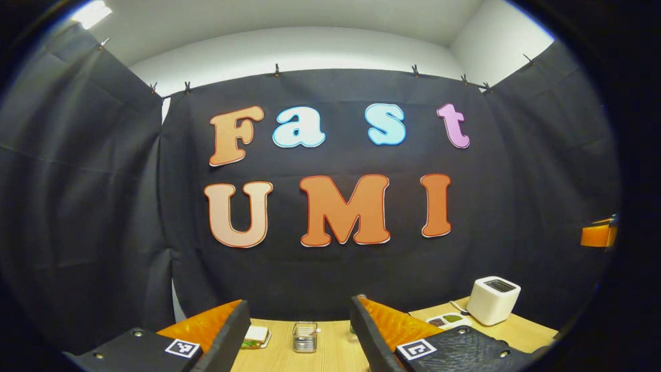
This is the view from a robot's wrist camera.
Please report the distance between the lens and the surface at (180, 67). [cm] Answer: 97.9 centimetres.
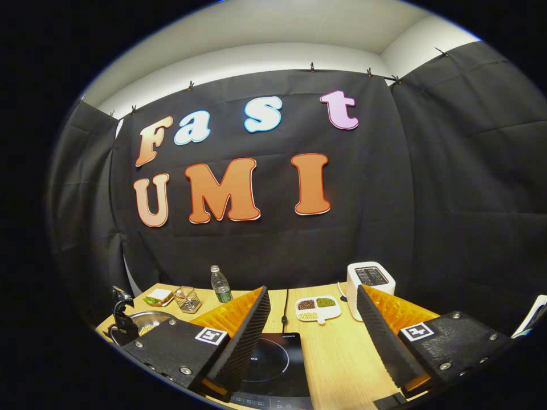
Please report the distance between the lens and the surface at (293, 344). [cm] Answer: 34.0 centimetres.
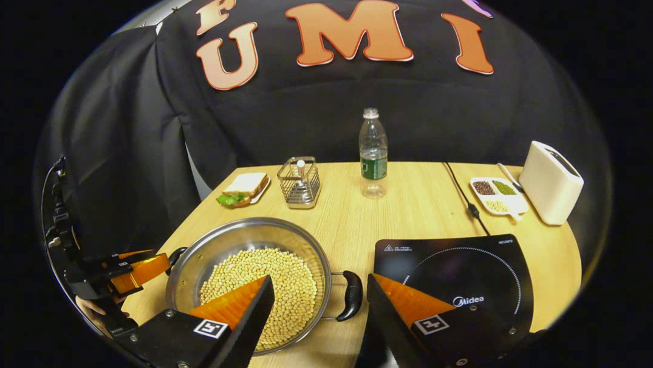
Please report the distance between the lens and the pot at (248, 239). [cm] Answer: 32.0 centimetres.
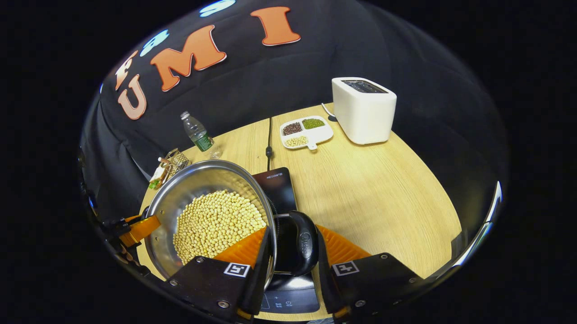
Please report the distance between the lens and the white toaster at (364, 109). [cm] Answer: 26.2 centimetres.
